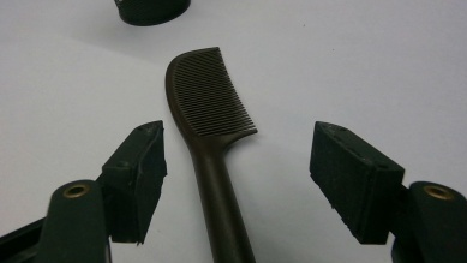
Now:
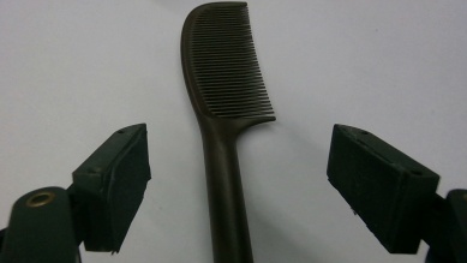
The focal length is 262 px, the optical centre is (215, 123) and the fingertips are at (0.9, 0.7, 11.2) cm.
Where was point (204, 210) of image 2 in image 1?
[201, 226]
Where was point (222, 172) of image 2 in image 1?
[212, 180]
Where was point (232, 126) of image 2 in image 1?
[218, 142]
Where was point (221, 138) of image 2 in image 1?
[208, 151]
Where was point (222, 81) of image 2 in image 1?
[205, 107]
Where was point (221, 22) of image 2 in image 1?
[198, 64]
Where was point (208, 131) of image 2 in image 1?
[196, 149]
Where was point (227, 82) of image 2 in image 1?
[209, 108]
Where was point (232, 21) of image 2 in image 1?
[208, 62]
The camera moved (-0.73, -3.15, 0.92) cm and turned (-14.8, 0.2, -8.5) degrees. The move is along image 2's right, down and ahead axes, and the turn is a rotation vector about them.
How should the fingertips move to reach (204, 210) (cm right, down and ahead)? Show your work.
Same point in image 1: (201, 226)
Lens distortion: small
With the camera's turn undone = (201, 226) rotated by (14.8, -0.2, 8.5) degrees = (192, 151)
Disparity in y = 151 - 210 = -59 px
Pixels from centre = 151 - 123 = 28 px
Depth = (focal length · move down - pixels from centre · move ahead) / disparity = (262 · (-3.15) - 28 · 0.92) / (-59) = (-825.3 - 25.76) / (-59) = -851.06 / (-59) = 14.4 cm
Right of the camera = (x - centre x) · depth / focal length = (204 - 215) · 14.4 / 262 = -0.6 cm
Down from the camera = (y - centre y) · depth / focal length = (210 - 123) · 14.4 / 262 = 4.8 cm
Offset = (right, down, depth) - fingertips = (-0.6, 4.8, 14.4) - (0.9, 0.7, 11.2) = (-1.5, 4.1, 3.2) cm
Is that point where the fingertips would close? no
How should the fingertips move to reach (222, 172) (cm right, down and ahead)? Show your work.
Same point in image 1: (212, 180)
Lens distortion: small
With the camera's turn undone = (212, 180) rotated by (14.8, -0.2, 8.5) degrees = (208, 111)
Disparity in y = 111 - 172 = -61 px
Pixels from centre = 111 - 123 = -12 px
Depth = (focal length · move down - pixels from centre · move ahead) / disparity = (262 · (-3.15) - (-12) · 0.92) / (-61) = (-825.3 - (-11.04)) / (-61) = -814.26 / (-61) = 13.3 cm
Right of the camera = (x - centre x) · depth / focal length = (222 - 215) · 13.3 / 262 = 0.4 cm
Down from the camera = (y - centre y) · depth / focal length = (172 - 123) · 13.3 / 262 = 2.5 cm
Offset = (right, down, depth) - fingertips = (0.4, 2.5, 13.3) - (0.9, 0.7, 11.2) = (-0.5, 1.8, 2.1) cm
Is that point where the fingertips would close? no
